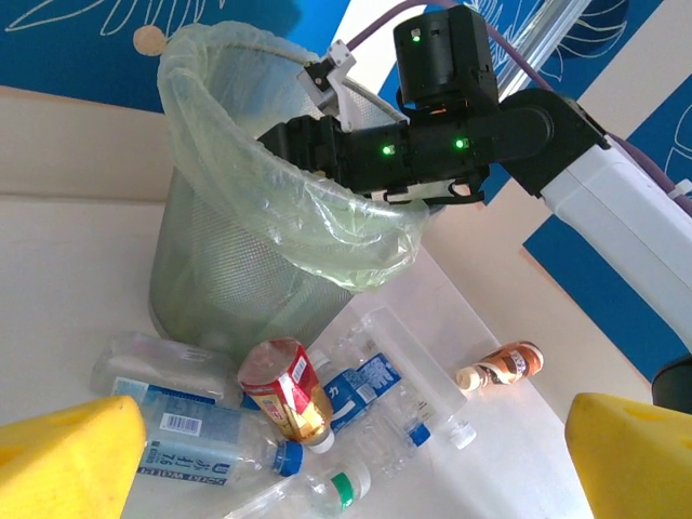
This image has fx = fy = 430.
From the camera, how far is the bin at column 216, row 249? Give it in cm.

Close to 36.0 cm.

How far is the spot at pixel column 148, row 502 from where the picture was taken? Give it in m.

It's roughly 0.355 m from the lens.

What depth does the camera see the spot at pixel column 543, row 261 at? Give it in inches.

Estimated at 31.2 in.

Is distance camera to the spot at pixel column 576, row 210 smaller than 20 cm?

nope

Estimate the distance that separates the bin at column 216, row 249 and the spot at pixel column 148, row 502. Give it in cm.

Estimated: 22.1 cm.

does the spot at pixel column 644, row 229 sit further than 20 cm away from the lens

yep

